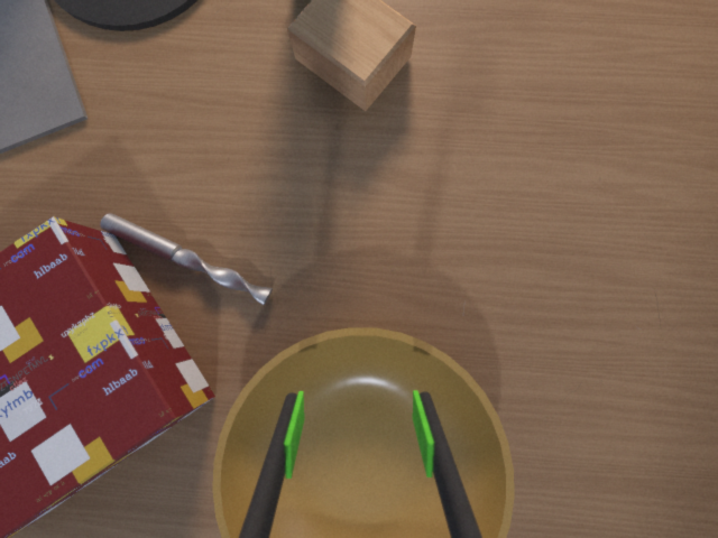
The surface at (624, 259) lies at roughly 7.1 inches from the camera.
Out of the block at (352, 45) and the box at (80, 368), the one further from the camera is the block.
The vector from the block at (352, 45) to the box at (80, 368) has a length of 6.6 inches.
